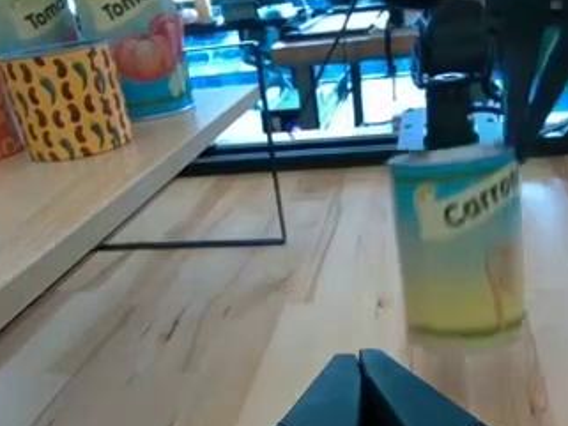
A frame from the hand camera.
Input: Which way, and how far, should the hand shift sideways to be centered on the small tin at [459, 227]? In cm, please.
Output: 6.8 right
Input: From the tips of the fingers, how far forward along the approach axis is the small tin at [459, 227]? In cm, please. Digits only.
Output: 18.2
